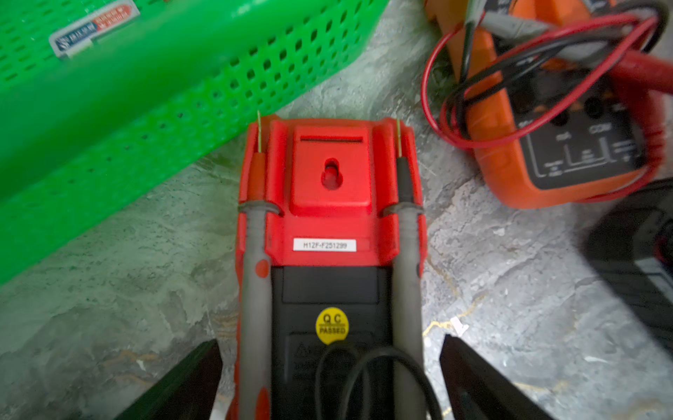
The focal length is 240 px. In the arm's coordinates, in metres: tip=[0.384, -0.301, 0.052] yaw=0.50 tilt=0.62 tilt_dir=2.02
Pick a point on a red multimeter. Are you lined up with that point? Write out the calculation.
Red multimeter: pixel (329, 224)
Going straight down, the gripper lands at: (330, 348)
Gap right in the image ≈ -0.001 m
Gap up in the image ≈ 0.046 m
Image right, in the arm's axes = (cos(yaw), sin(yaw)) = (cos(0.50), sin(0.50)) = (0.878, 0.479)
Image up, in the arm's axes = (-sin(yaw), cos(yaw)) = (-0.479, 0.878)
Move = gap right · image right + gap up · image up = -0.001 · (0.878, 0.479) + 0.046 · (-0.479, 0.878) = (-0.023, 0.040) m
Goal = tip + move = (0.384, -0.301) + (-0.023, 0.040) = (0.361, -0.261) m
Length of the move = √((-0.023)² + 0.040²) = 0.046 m
Lined up (within 0.02 m)? 0.046 ≥ 0.02, so no
